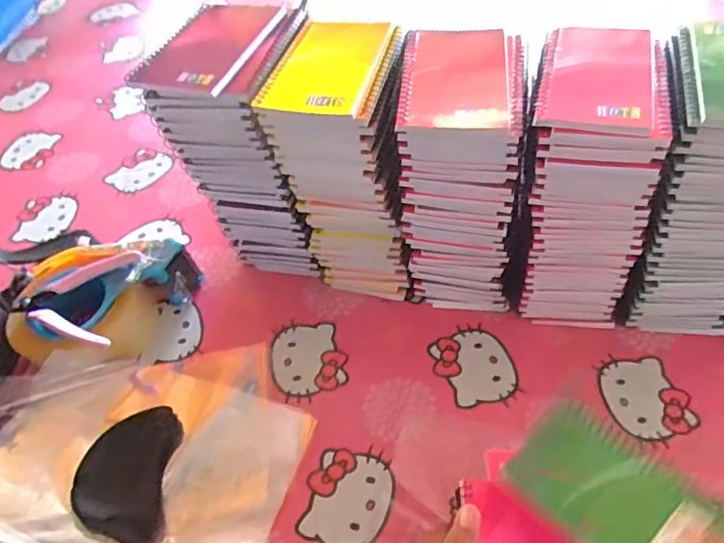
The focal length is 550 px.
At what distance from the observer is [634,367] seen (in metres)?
0.49

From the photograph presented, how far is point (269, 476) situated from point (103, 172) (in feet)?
1.62

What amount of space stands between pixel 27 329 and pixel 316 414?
28.9 centimetres

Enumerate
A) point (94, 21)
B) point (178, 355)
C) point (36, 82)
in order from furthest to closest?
point (94, 21), point (36, 82), point (178, 355)

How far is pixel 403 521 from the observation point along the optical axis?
43.9 centimetres

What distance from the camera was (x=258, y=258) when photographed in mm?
620

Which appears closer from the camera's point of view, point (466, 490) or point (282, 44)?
point (466, 490)

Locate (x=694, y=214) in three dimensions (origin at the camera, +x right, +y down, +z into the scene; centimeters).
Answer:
(26.4, -4.5, 41.1)

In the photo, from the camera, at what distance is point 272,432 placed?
489 millimetres

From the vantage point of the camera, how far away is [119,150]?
77.9 centimetres

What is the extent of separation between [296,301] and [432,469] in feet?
0.75

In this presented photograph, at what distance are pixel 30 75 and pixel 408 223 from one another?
0.77m

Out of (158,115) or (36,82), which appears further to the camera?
(36,82)

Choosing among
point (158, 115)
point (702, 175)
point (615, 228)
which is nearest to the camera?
point (702, 175)

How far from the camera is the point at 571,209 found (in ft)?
1.40

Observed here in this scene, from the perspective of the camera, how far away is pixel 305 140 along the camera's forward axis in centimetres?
44.6

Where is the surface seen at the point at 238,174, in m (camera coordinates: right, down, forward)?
(-0.113, -0.090, 0.525)

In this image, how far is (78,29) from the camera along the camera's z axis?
3.324 feet

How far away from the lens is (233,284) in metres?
0.61

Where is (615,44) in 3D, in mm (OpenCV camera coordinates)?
(205, -183, 427)

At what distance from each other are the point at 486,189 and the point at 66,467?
0.42 m

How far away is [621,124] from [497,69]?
4.20 inches

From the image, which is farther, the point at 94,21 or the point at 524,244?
the point at 94,21
